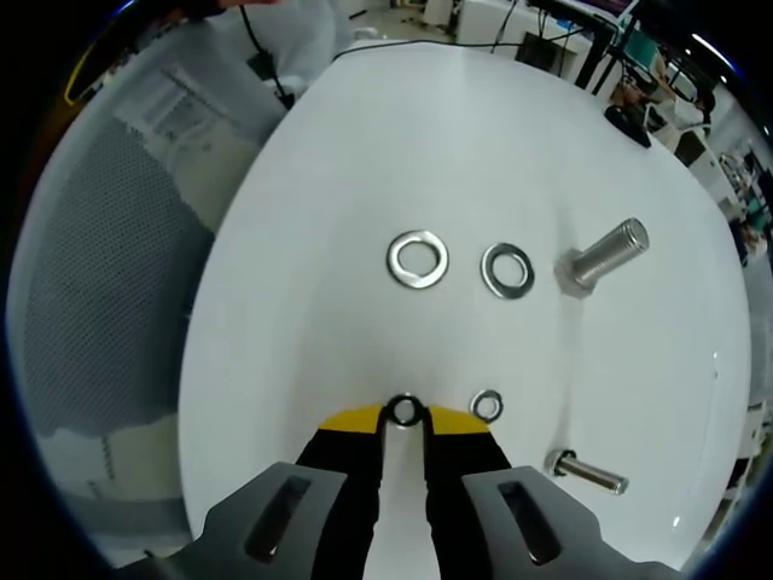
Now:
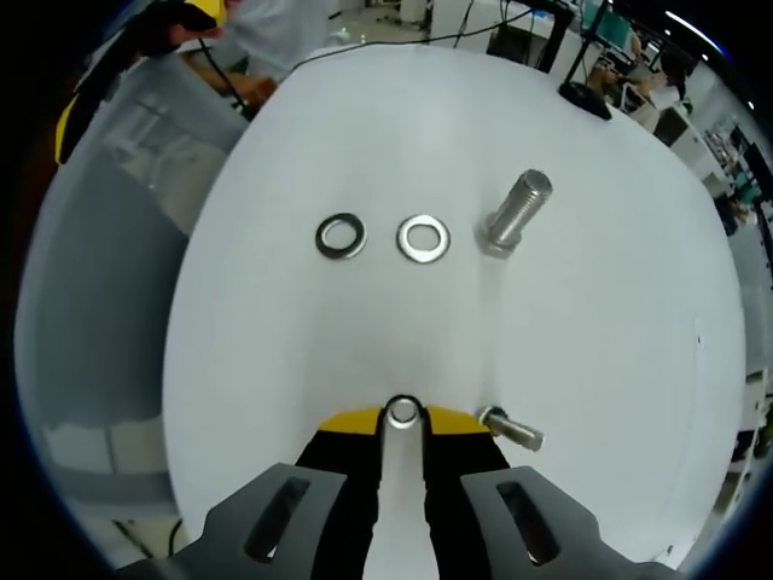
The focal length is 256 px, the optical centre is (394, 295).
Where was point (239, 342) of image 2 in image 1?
[285, 379]
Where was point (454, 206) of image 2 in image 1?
[534, 235]
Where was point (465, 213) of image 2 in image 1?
[545, 246]
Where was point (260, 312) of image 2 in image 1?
[313, 344]
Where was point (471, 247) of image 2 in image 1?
[551, 282]
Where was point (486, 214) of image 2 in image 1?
[566, 250]
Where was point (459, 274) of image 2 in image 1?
[542, 313]
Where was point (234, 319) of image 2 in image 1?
[277, 350]
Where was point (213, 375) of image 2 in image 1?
[247, 414]
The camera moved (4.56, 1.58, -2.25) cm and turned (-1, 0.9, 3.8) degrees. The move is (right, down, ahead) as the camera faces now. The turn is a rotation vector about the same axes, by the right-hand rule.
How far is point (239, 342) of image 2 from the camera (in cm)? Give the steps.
Same point in image 1: (285, 379)
Lens distortion: too large to triangulate
Depth: about 14.7 cm
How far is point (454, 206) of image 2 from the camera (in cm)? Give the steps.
Same point in image 1: (534, 235)
Lens distortion: too large to triangulate
Depth: about 17.4 cm
